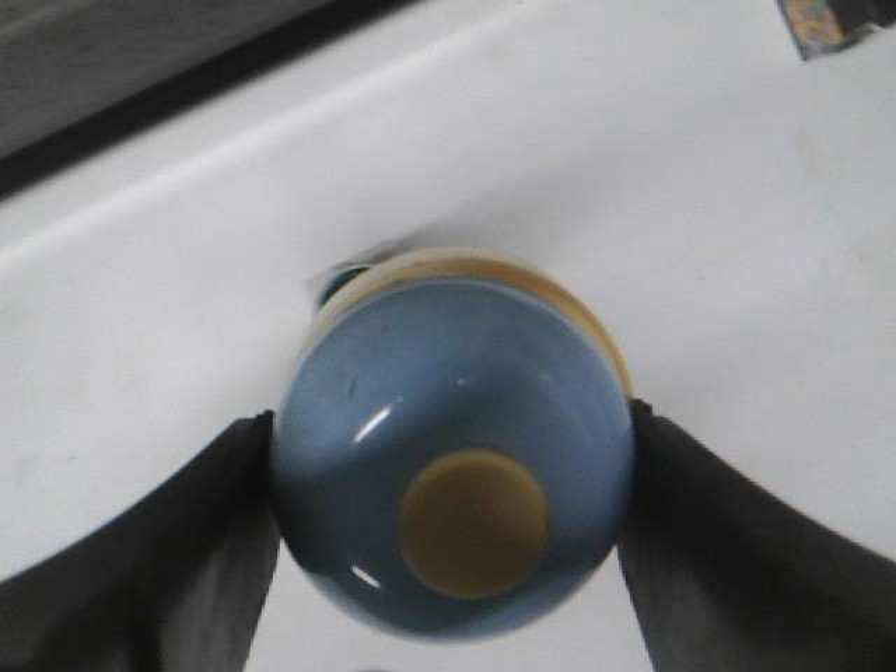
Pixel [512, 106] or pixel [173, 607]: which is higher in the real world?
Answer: pixel [173, 607]
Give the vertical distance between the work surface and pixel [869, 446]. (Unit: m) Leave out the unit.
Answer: 0.00
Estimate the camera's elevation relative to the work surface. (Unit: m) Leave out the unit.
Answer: 0.25
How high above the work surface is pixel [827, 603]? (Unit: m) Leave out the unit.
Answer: 0.19
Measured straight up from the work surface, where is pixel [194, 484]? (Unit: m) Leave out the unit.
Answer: 0.16
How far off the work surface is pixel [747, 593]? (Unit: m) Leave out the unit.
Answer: 0.18
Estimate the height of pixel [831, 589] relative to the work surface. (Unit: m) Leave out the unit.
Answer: 0.19
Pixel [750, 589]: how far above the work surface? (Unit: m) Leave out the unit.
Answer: 0.18
